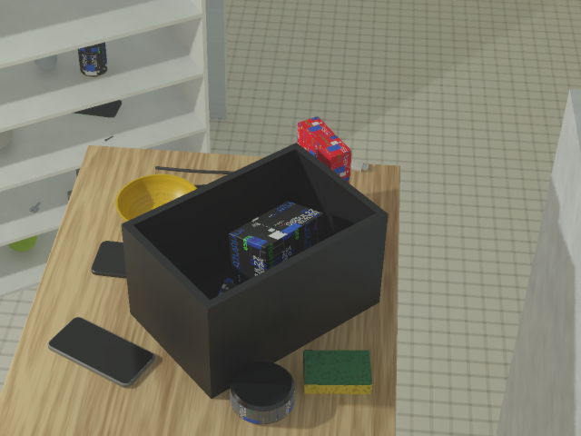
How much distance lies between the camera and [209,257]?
5.545 ft

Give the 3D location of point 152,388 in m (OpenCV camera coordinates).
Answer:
(-0.185, 0.228, 1.558)

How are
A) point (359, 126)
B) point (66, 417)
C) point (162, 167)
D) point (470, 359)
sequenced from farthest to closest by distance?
point (359, 126) → point (470, 359) → point (162, 167) → point (66, 417)

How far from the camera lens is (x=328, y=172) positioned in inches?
64.69

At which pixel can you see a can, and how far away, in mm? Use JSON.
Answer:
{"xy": [262, 392], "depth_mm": 1510}

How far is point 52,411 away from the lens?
1.524 meters

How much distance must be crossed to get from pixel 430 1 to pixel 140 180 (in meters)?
2.450

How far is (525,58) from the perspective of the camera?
3801 mm

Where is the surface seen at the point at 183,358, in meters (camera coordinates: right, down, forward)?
(-0.144, 0.189, 1.565)

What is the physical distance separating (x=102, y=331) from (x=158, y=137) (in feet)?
4.295

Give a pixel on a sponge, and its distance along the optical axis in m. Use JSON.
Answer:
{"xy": [337, 371], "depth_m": 1.552}

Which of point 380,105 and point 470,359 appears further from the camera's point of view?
point 380,105

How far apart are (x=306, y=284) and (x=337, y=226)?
0.524ft

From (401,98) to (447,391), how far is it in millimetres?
1188

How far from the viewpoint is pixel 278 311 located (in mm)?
1534

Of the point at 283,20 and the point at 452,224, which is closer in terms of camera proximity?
the point at 452,224

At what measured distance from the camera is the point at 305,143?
5.684 feet

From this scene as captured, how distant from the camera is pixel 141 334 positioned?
163.1cm

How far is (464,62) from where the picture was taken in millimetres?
3778
